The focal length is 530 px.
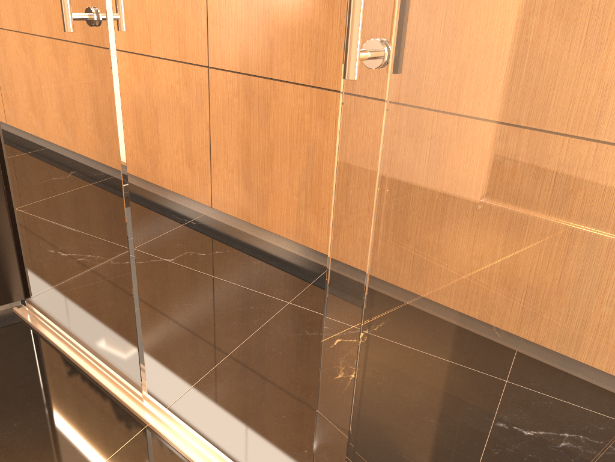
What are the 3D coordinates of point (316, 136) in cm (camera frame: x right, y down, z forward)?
(4, -45, 258)

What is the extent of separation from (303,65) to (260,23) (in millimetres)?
326

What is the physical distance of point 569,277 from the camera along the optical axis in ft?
2.46

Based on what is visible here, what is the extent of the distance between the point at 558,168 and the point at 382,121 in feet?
0.99

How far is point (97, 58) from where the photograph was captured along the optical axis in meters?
1.42

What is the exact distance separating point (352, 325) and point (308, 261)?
1.81 m

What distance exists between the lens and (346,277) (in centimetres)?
106

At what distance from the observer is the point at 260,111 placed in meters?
2.77

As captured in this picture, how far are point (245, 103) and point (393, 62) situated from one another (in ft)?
6.85

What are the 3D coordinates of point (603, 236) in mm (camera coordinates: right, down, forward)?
(393, 8, 707)

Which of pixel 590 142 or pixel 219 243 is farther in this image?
pixel 219 243

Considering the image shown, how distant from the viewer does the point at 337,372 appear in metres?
1.16

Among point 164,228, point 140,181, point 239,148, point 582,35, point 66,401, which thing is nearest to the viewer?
point 582,35

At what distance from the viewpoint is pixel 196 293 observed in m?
2.55

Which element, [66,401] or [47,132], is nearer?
[47,132]

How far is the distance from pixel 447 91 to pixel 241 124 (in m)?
2.21

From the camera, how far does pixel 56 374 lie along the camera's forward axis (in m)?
1.97

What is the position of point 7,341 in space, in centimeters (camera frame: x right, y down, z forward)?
(-120, 44, 214)

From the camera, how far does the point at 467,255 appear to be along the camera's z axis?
0.84m

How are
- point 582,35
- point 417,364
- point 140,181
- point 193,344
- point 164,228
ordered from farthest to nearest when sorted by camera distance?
point 140,181, point 164,228, point 193,344, point 417,364, point 582,35

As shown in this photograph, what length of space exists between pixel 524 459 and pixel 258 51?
2267 mm

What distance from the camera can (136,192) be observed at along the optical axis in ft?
12.2

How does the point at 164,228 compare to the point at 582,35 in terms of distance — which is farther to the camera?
the point at 164,228
